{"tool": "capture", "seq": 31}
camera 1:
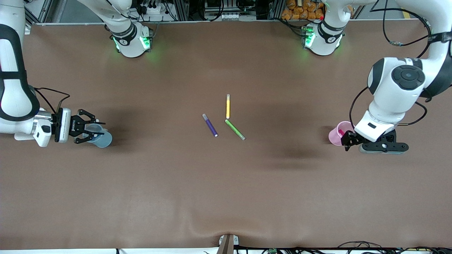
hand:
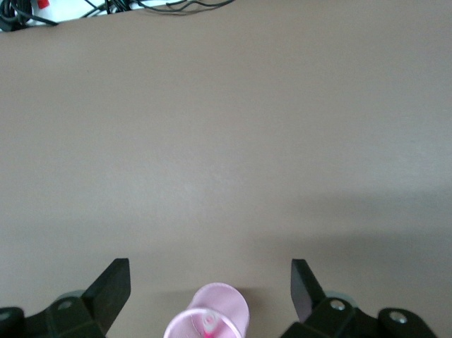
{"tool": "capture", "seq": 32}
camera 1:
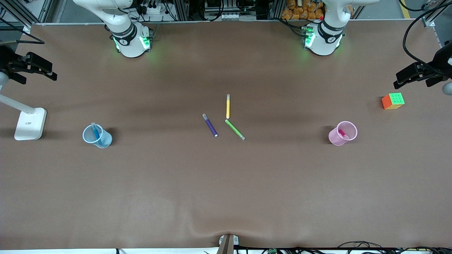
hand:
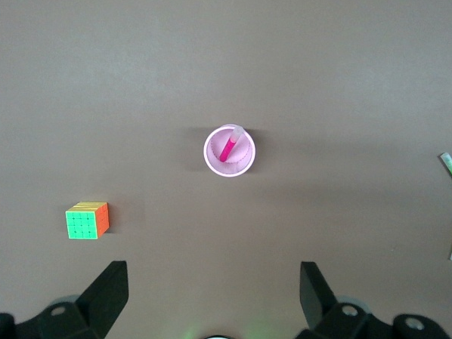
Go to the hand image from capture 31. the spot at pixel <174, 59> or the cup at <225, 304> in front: The cup at <225, 304>.
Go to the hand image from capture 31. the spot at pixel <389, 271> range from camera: 35.2 cm.
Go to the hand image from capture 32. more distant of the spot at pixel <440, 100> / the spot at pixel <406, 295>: The spot at pixel <406, 295>.
